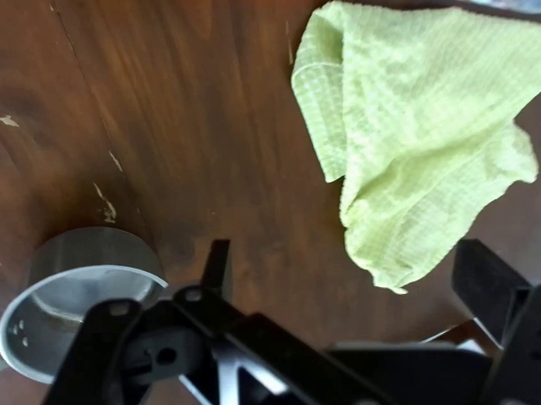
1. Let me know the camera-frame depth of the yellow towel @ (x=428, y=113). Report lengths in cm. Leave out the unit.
44.7
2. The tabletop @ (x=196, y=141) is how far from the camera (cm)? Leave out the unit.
40.2
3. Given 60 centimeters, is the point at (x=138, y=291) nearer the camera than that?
yes
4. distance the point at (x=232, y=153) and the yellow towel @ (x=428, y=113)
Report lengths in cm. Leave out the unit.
21.5
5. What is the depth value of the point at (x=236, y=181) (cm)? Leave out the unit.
44.4
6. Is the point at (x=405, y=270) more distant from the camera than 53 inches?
no
